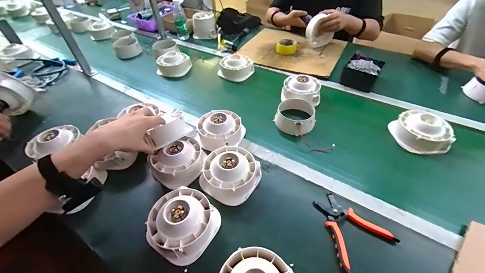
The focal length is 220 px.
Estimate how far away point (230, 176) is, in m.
0.516
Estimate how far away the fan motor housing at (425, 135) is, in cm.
65.2
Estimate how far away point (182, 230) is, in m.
0.431
